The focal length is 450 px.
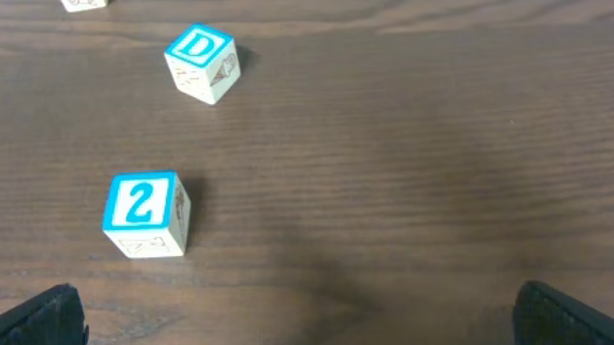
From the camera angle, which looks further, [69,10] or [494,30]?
[69,10]

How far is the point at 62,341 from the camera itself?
9.0cm

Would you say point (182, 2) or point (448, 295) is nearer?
point (448, 295)

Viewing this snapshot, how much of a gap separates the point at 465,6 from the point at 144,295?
0.889 ft

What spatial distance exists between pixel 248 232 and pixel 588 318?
162 mm

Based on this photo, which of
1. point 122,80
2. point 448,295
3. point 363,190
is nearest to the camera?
point 448,295

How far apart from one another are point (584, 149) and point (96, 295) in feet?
0.845

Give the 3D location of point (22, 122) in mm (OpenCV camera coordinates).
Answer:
(-173, -30, 263)

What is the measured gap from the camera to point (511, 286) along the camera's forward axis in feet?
0.664

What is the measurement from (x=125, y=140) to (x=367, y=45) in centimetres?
16.1

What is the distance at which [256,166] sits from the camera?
0.241 meters

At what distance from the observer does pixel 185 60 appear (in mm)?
243

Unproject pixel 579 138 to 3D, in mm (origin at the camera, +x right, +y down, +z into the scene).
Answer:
(147, -18, 244)

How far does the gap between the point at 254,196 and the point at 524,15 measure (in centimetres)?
22.0

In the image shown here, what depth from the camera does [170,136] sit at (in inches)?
9.97

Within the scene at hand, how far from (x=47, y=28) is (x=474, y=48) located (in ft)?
0.973

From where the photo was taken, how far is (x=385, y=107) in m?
0.260

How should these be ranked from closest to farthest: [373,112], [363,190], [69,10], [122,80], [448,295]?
1. [448,295]
2. [363,190]
3. [373,112]
4. [122,80]
5. [69,10]

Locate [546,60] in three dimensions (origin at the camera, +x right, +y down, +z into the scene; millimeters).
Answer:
(147, -69, 275)

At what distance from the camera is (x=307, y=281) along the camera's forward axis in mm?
207

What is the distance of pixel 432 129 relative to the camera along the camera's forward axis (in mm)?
250

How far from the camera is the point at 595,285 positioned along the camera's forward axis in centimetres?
20.2

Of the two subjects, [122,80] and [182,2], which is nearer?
[122,80]
